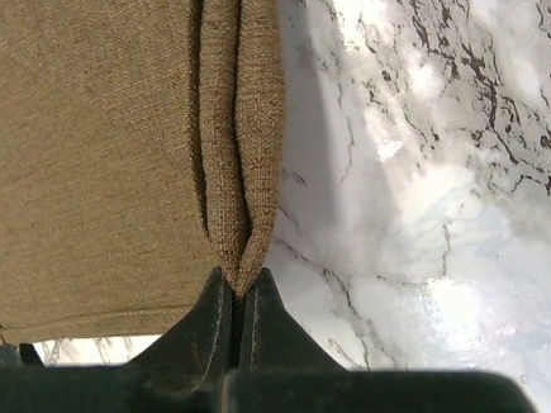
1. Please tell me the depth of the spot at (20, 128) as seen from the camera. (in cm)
21.8 centimeters
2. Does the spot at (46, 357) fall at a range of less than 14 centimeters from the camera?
no
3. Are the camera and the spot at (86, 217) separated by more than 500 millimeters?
no
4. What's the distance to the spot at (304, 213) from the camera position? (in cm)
16.7 centimeters
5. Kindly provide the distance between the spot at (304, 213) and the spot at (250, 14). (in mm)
65 millimeters
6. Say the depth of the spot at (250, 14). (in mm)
136 millimeters
